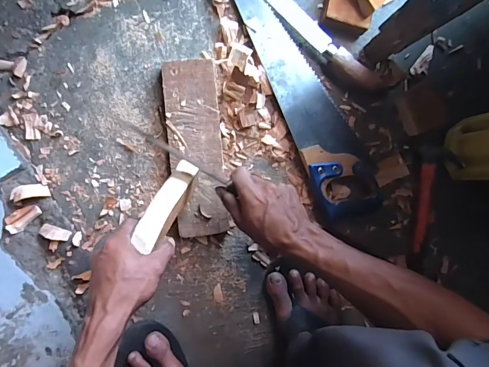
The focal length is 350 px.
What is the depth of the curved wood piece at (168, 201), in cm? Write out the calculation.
Endpoints: (191, 163), (137, 251)
Actual size ≈ 13.6 cm
Size in the image = √((191 - 137)² + (251 - 163)²) = 103 px
Depth = focal length × actual size / size in the image = 350 × 13.6 / 103 = 46.2 cm
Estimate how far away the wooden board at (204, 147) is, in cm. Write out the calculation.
Endpoints: (186, 59), (204, 235)
Actual size ≈ 28.4 cm
Size in the image = √((204 - 186)² + (235 - 59)²) = 177 px
Depth = focal length × actual size / size in the image = 350 × 28.4 / 177 = 56.2 cm
